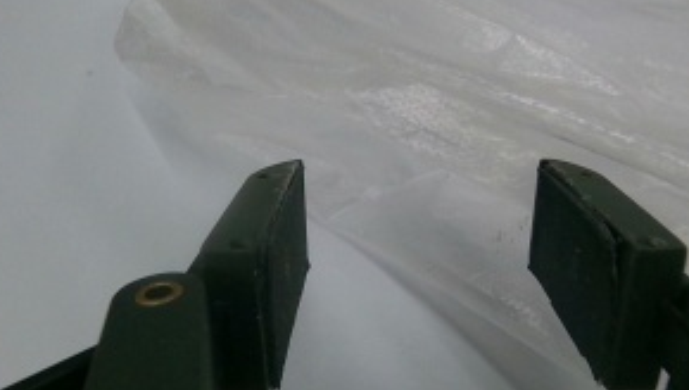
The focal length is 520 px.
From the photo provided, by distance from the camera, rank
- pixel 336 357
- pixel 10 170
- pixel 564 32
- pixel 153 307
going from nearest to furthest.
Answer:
pixel 153 307, pixel 336 357, pixel 564 32, pixel 10 170

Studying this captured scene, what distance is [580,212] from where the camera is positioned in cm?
8.1

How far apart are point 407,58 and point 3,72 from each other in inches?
6.66

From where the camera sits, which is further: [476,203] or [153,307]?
[476,203]

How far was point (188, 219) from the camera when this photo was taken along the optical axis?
0.16 meters

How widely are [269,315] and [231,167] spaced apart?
0.10 meters

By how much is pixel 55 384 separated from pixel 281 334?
29 mm

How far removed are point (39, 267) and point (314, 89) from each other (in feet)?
0.34

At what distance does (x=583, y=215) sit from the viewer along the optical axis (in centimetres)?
8.0

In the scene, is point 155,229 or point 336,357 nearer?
point 336,357

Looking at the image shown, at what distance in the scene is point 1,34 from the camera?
23.8cm

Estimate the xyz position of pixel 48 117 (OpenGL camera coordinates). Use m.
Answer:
(-0.110, 0.029, -0.203)

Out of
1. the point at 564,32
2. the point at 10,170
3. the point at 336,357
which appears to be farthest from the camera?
the point at 10,170

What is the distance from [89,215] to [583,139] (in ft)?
0.51

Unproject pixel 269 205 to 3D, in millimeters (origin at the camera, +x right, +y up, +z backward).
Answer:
(-12, -2, -83)

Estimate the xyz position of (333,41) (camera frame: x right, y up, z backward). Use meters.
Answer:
(-0.003, 0.055, -0.184)

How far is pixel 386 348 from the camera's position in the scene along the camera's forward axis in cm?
12.8

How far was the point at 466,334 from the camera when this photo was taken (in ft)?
0.41

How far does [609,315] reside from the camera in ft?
0.24

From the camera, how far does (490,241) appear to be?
129 mm

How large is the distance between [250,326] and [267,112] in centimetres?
11.4

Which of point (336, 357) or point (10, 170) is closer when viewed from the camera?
point (336, 357)

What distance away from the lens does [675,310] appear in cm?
6.8
